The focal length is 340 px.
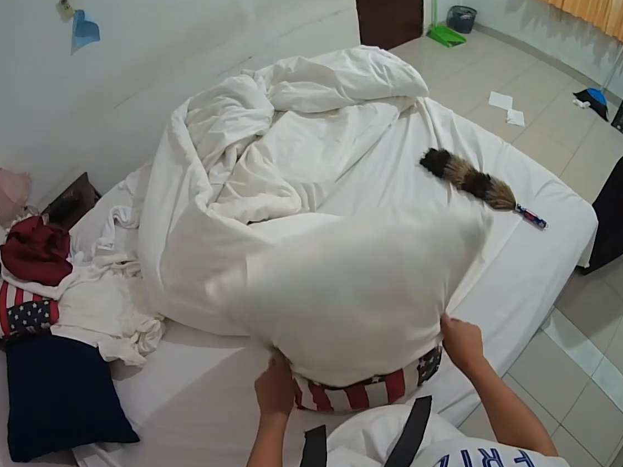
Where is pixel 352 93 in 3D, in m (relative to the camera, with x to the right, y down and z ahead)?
(0.145, -0.508, 1.155)

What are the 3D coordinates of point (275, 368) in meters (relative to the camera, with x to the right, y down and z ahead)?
(-0.067, 0.247, 0.589)

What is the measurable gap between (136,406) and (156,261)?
43.2cm

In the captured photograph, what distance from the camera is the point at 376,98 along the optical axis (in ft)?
3.863

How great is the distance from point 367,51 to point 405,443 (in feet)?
4.183

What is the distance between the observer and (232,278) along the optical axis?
47.8cm

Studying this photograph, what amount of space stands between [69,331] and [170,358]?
368 millimetres

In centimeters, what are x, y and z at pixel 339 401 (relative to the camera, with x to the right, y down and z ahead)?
(5.9, 35.6, 65.7)

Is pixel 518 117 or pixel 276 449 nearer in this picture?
pixel 276 449

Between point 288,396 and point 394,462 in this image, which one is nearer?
point 394,462

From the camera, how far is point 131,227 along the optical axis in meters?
1.178

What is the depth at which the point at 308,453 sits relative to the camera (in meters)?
0.292

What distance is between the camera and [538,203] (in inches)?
36.50

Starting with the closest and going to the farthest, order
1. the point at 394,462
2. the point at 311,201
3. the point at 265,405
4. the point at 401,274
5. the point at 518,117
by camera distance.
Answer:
the point at 394,462, the point at 401,274, the point at 265,405, the point at 311,201, the point at 518,117

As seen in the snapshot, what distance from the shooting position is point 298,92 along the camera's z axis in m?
1.212

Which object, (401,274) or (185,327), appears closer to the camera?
(401,274)

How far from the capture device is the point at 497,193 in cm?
93.9

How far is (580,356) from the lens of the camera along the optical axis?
45.54 inches

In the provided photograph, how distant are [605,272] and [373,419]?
179.8cm

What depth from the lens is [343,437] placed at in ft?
1.190

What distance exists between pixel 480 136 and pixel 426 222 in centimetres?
86.8

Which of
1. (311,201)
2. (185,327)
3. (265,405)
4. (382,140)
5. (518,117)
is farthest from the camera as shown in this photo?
(518,117)

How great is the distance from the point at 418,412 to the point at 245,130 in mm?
1005
